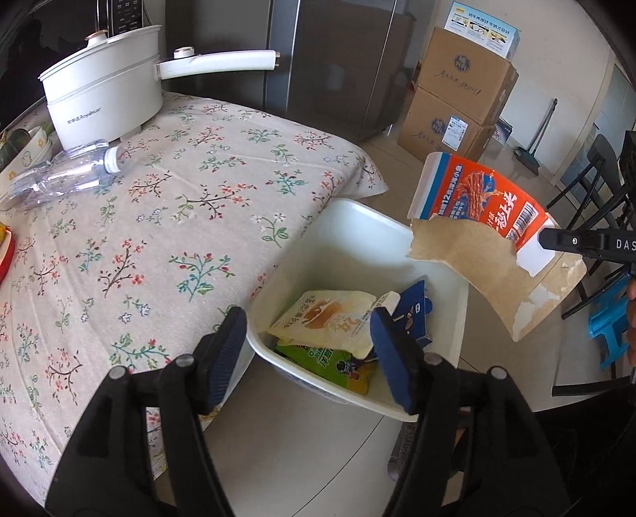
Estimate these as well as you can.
- foreground pick, the spot at pixel (x=117, y=342) vs the spot at pixel (x=336, y=176): The spot at pixel (x=117, y=342)
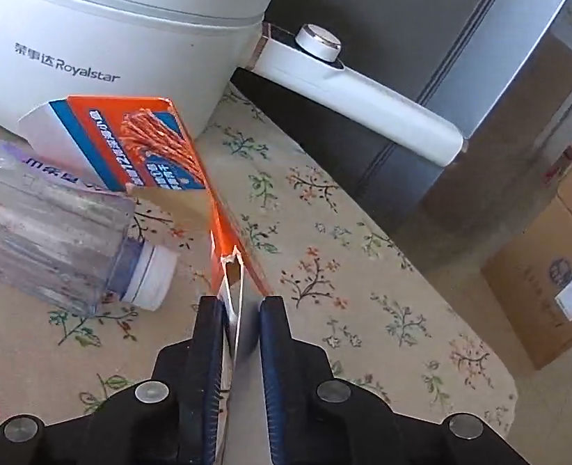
- foreground pick, the spot at pixel (x=286, y=282) vs the spot at pixel (x=447, y=24): The spot at pixel (x=286, y=282)
